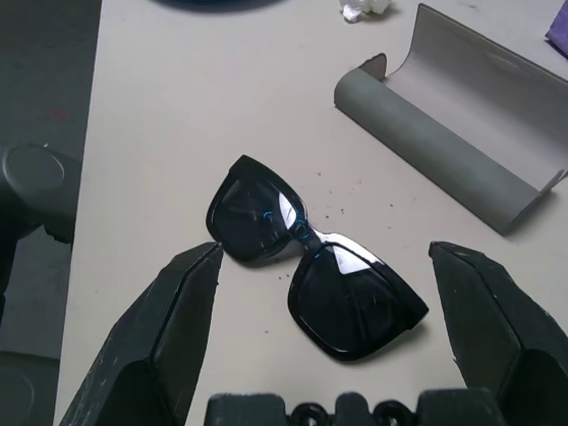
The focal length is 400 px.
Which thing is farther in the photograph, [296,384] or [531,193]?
[531,193]

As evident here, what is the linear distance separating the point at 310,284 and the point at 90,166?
162 millimetres

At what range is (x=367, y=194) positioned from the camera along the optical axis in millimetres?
255

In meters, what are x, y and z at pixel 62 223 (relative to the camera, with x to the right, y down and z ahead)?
(-0.247, 0.012, 0.446)

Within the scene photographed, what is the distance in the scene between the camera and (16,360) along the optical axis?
1.075ft

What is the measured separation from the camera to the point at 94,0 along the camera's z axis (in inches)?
71.94

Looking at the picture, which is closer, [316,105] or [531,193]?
[531,193]

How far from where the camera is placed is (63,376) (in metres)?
0.18

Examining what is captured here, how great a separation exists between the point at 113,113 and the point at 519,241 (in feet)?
0.92

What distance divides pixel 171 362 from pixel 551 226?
248 millimetres

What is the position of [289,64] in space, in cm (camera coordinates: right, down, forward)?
(0.5, -12.0, 32.7)

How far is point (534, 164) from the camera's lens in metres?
0.27

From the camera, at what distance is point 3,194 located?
405 millimetres

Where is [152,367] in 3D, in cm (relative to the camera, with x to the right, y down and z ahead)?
(-2.5, 3.0, 7.6)

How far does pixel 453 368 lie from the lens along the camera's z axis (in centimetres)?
19.4

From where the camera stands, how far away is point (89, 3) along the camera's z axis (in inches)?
71.32

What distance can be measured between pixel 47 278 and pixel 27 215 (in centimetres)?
81.5

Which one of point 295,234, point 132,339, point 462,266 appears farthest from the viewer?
point 295,234

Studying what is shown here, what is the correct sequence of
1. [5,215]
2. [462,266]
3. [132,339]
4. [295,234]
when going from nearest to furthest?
[132,339] < [462,266] < [295,234] < [5,215]

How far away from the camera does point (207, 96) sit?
30.2 cm

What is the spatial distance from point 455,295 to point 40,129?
1575 millimetres

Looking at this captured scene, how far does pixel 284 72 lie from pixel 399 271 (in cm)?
18.5

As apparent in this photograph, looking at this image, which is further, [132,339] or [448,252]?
[448,252]
